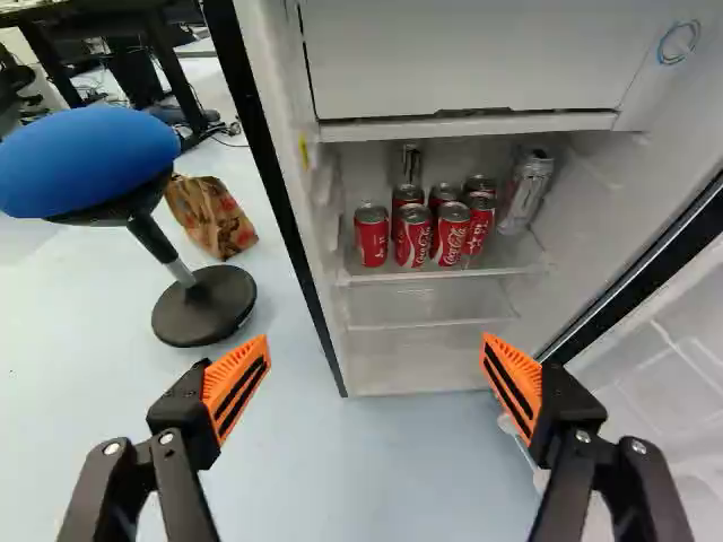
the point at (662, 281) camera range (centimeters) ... 31
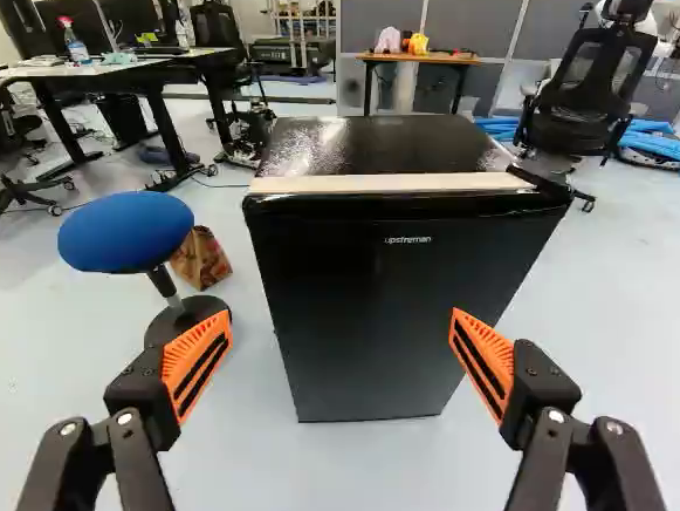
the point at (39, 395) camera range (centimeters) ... 91
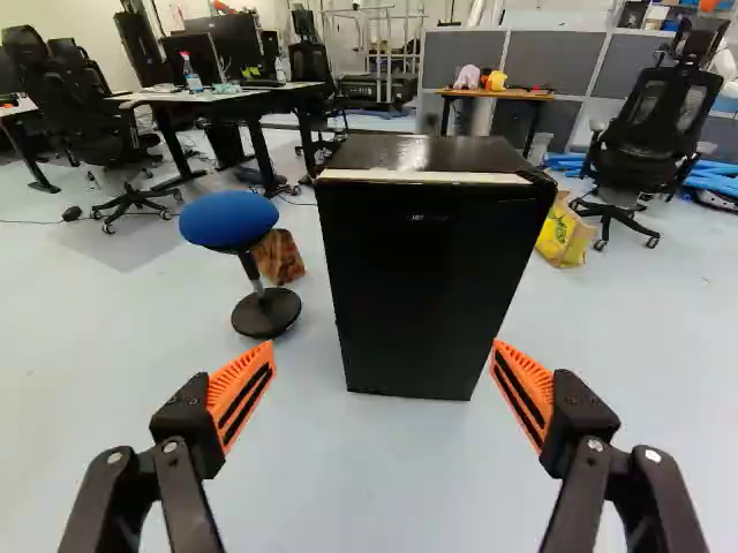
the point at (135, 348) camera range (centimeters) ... 118
